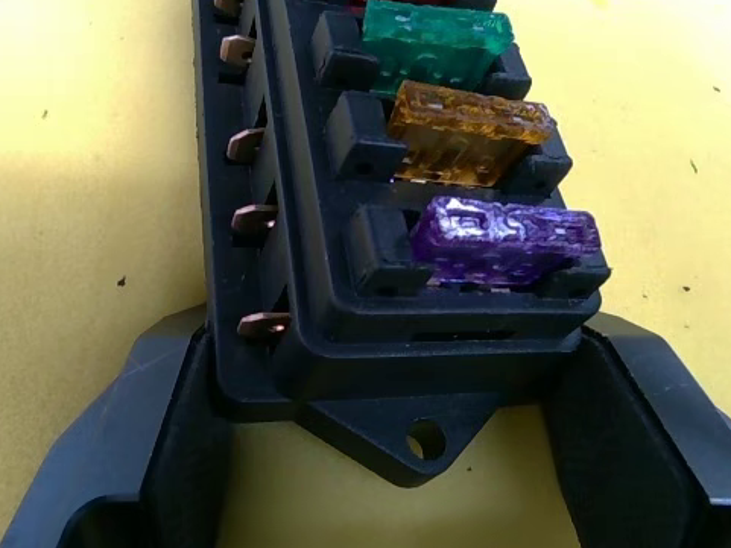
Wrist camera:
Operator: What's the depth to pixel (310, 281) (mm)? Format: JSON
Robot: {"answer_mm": 70}
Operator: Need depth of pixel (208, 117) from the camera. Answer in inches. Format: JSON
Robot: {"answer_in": 3.6}
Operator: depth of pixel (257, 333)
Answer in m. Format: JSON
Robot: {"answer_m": 0.074}
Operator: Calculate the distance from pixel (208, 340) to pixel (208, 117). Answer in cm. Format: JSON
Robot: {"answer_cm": 3.8}
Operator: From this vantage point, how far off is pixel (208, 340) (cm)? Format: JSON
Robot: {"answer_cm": 7.4}
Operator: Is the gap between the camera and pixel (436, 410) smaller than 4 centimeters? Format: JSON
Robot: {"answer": false}
